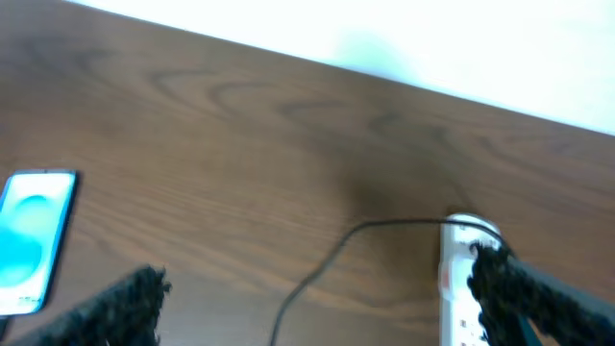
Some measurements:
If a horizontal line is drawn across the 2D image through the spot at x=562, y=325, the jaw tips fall above it.
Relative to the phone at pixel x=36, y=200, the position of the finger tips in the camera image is lower.
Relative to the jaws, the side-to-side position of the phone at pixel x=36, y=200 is 0.31 m left.
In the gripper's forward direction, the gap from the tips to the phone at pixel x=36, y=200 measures 0.24 m.
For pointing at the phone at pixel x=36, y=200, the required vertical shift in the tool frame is down.
